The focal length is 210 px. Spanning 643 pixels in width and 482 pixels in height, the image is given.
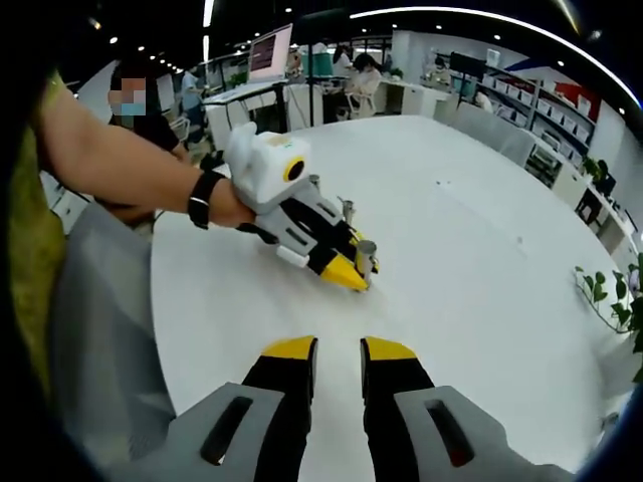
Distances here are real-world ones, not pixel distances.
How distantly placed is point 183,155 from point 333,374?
107.8 cm

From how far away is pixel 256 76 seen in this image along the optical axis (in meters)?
0.664

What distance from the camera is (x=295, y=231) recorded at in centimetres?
20.8

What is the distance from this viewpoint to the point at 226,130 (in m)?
1.612

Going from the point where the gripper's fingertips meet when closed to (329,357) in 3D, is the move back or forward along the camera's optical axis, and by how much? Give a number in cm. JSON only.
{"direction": "forward", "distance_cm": 7.0}

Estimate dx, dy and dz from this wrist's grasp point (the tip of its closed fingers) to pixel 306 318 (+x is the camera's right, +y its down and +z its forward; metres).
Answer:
(-0.032, 0.019, 0.099)

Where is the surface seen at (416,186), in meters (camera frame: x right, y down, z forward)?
(0.174, -0.122, 0.404)

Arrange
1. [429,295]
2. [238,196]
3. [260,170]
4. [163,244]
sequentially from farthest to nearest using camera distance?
[163,244], [429,295], [238,196], [260,170]

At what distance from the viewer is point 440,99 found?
8.714ft

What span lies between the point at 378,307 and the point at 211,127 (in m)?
2.081

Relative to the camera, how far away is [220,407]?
0.047 meters

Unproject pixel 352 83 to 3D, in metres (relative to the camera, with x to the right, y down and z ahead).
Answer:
(0.213, -1.724, 1.792)

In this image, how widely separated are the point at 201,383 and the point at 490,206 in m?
0.586

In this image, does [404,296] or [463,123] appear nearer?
[404,296]

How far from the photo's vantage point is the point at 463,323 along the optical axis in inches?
8.30

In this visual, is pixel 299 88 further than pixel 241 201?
Yes

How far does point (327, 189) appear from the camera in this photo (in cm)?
39.2

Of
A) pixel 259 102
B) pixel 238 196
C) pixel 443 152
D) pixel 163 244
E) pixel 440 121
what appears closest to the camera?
pixel 238 196

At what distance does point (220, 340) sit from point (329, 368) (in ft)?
0.409

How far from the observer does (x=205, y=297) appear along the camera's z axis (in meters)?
0.237

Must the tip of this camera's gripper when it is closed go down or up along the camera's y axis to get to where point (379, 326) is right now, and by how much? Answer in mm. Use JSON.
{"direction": "down", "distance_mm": 27}

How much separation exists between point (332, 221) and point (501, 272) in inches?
10.96

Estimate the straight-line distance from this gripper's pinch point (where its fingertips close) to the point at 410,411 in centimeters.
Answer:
8.4

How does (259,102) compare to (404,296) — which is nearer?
(404,296)

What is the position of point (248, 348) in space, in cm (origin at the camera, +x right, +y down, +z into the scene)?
(-9.0, 11.1, 19.8)

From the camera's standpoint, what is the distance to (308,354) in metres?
0.089

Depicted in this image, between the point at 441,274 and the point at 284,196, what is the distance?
22.2 centimetres
